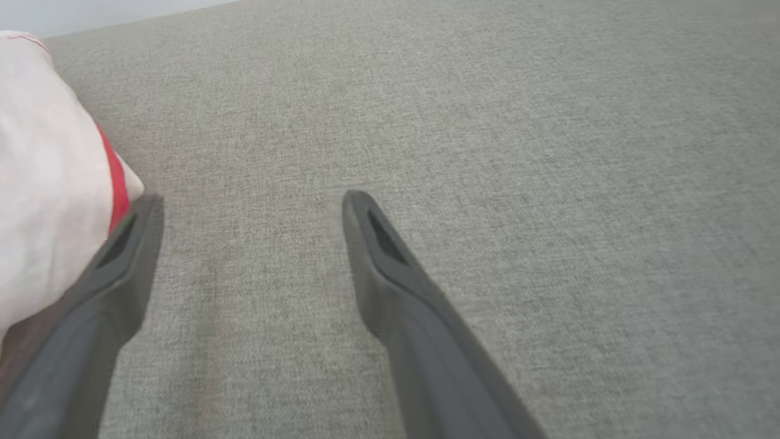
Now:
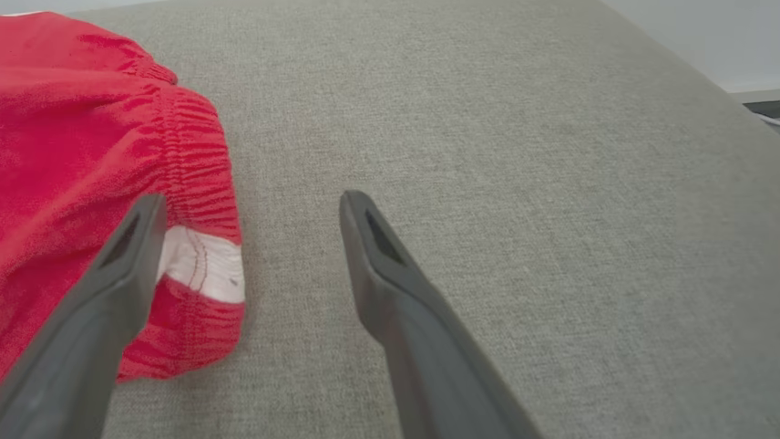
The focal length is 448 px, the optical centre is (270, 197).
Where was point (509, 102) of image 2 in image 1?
[764, 58]
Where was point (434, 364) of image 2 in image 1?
on the gripper
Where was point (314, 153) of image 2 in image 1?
[571, 120]
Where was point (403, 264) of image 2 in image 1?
on the gripper
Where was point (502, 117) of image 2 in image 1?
[767, 73]
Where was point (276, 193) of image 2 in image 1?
[548, 165]
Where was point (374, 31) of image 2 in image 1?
out of view
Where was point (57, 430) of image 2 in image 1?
on the gripper
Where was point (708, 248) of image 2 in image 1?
out of view
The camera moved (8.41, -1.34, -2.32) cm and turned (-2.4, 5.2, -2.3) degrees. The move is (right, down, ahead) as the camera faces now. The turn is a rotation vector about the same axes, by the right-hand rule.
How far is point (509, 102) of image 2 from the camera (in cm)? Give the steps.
Match in image 1: (764, 58)
Lens distortion: too large to triangulate
Depth by eye ≈ 23.2 cm
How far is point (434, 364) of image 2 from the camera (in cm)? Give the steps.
Match in image 1: it moves with the camera, so can't triangulate
Depth by eye ≈ 6.8 cm
